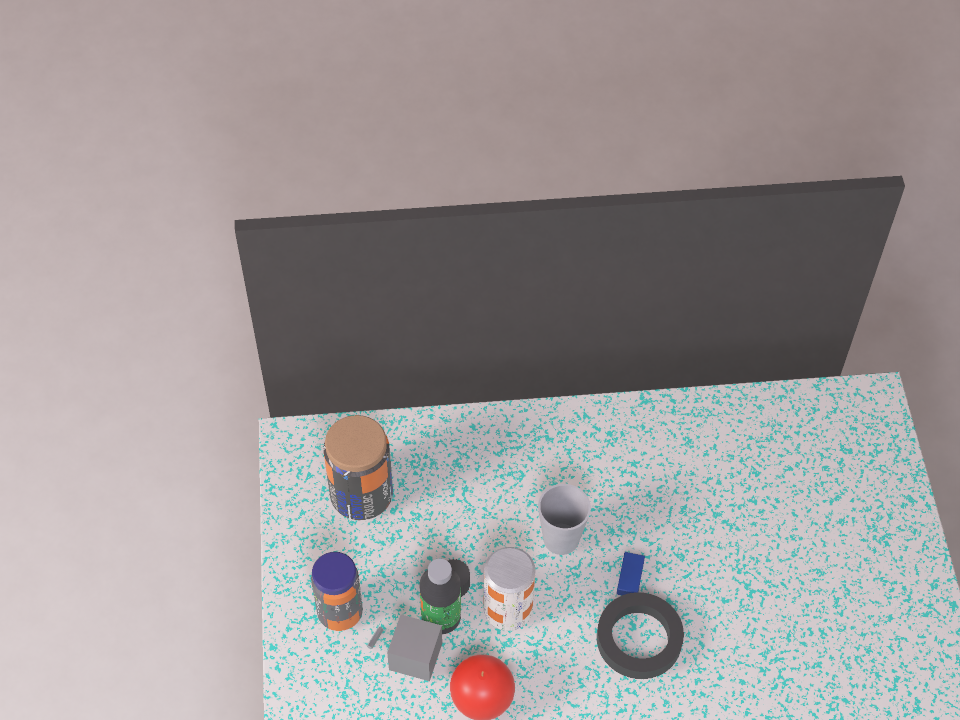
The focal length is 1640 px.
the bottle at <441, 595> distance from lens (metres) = 2.10
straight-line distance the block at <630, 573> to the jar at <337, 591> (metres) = 0.40
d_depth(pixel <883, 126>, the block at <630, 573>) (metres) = 1.30
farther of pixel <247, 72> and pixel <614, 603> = pixel <247, 72>
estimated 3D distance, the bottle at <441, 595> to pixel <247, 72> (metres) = 1.82
